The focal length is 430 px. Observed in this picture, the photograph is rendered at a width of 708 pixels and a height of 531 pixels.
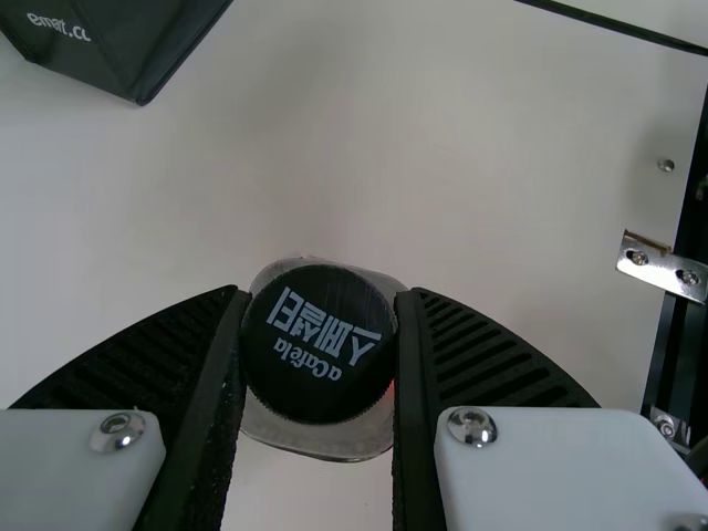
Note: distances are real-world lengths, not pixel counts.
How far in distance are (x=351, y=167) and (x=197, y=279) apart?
0.152 metres

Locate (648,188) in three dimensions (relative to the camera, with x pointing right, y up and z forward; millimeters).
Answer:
(248, 59, 359)

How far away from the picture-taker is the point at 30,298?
316mm

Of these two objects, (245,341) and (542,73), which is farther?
(542,73)

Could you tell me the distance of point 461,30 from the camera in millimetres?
419

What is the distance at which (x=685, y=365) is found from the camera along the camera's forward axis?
31.0cm

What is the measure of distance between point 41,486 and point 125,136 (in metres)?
0.373

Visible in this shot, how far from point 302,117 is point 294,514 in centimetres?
30.5

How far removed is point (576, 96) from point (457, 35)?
0.415ft

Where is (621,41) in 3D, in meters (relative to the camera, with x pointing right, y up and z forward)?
(0.261, 0.213, 0.417)

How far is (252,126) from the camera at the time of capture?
37.5cm

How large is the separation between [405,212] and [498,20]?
238 mm

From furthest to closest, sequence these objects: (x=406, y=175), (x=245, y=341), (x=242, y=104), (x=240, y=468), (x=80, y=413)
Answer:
(x=242, y=104) > (x=406, y=175) > (x=240, y=468) > (x=245, y=341) > (x=80, y=413)

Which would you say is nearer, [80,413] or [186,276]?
[80,413]

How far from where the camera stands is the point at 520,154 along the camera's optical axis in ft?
1.209

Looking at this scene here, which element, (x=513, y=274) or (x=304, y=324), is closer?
(x=304, y=324)

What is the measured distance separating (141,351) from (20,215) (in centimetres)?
33.6

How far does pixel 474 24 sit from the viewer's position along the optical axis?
1.383ft

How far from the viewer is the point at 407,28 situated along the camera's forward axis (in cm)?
41.9

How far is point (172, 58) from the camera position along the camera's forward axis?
15.27 inches

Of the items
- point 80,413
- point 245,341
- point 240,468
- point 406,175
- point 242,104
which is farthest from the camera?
point 242,104

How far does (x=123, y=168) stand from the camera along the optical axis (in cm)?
35.8

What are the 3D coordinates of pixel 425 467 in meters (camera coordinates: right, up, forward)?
(0.011, -0.033, 0.069)
